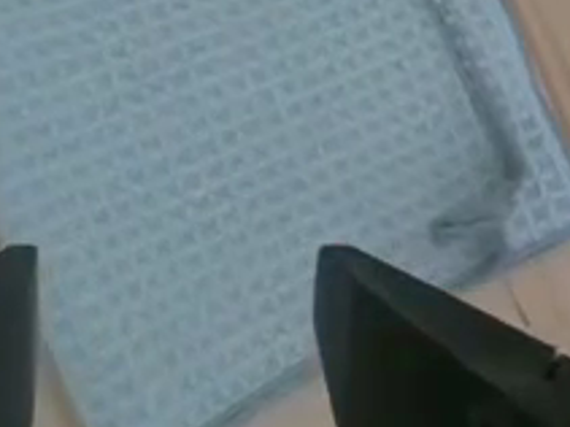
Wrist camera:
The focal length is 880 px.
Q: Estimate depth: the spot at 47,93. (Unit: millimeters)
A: 230 millimeters
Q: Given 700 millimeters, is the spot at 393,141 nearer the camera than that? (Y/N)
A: Y
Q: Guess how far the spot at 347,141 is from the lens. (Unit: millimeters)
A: 272 millimeters
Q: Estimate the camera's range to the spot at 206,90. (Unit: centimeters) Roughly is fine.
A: 25 centimeters
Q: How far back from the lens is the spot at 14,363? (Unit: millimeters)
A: 85 millimeters
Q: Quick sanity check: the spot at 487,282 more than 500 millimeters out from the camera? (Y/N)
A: N
